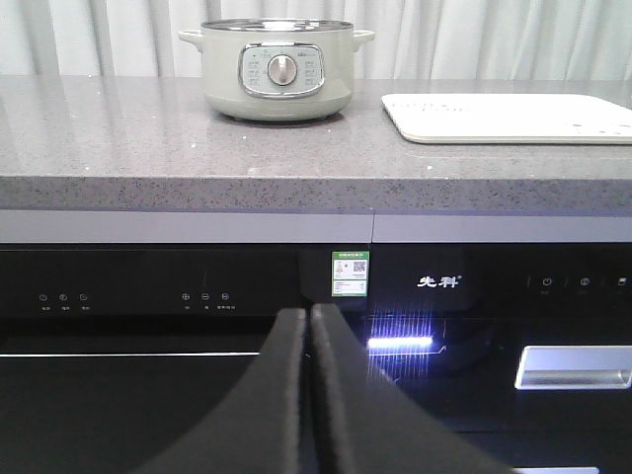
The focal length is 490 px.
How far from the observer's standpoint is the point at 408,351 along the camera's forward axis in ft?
2.143

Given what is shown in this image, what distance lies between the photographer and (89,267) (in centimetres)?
58.9

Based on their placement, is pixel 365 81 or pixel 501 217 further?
pixel 365 81

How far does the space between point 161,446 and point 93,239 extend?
32.8cm

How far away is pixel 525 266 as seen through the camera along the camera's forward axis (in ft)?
1.965

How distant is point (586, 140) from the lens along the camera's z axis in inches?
25.21

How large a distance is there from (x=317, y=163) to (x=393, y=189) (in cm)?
9.7

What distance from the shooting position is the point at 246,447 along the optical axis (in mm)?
63

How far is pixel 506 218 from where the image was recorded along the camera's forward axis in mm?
571

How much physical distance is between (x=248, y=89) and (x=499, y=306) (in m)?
0.443

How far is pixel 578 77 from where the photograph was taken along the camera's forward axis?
1.116 metres

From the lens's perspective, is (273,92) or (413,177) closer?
(413,177)

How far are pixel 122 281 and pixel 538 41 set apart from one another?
1.007m

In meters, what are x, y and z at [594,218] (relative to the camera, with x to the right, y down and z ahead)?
(0.333, 0.003, 0.563)

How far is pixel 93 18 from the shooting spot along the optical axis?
107.8 centimetres

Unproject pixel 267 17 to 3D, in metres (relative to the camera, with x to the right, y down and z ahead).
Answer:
(-0.081, -0.436, 1.075)

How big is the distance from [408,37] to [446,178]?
2.089ft

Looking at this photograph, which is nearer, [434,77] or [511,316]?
[511,316]

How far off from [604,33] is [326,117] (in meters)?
0.745

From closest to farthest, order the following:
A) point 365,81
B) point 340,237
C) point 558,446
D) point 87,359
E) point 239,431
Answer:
point 239,431
point 340,237
point 87,359
point 558,446
point 365,81

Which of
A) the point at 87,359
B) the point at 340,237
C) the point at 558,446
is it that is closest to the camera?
the point at 340,237

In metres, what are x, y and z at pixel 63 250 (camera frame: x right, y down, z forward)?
(-0.283, 0.040, 0.579)

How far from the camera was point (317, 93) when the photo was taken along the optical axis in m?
0.704
